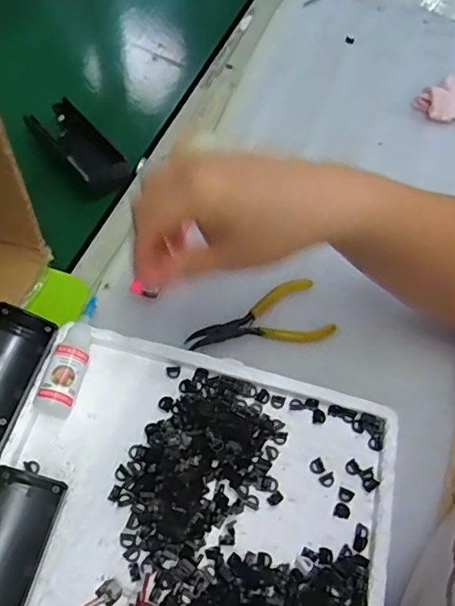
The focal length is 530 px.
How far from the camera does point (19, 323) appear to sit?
0.381 meters

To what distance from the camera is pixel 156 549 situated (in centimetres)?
31.0

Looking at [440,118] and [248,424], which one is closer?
[248,424]

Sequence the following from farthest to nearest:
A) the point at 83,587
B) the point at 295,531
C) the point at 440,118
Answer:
the point at 440,118 > the point at 295,531 > the point at 83,587

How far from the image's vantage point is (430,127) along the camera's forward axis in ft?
1.916

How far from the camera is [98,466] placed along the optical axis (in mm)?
337

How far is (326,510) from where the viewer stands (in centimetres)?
33.9

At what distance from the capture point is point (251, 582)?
1.003 ft

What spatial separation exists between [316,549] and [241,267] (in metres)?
0.185

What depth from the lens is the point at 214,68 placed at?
586 millimetres

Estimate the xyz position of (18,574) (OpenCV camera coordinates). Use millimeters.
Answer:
(-122, 160, 297)

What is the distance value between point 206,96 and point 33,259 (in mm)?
265

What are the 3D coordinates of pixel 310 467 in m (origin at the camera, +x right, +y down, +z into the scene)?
(0.057, 0.114, 0.352)

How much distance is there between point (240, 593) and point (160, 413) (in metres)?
0.126

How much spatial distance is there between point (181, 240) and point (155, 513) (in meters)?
0.168

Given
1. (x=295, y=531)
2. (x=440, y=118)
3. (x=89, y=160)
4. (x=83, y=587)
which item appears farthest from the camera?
(x=89, y=160)

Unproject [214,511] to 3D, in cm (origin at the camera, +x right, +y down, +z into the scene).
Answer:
(-0.8, 13.3, 32.4)

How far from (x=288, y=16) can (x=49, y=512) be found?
1.891 feet

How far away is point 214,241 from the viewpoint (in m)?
0.303

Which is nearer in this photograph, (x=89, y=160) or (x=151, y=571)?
(x=151, y=571)

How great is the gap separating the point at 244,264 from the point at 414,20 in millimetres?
519

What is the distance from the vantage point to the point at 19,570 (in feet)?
0.979

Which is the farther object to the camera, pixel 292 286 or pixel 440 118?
pixel 440 118
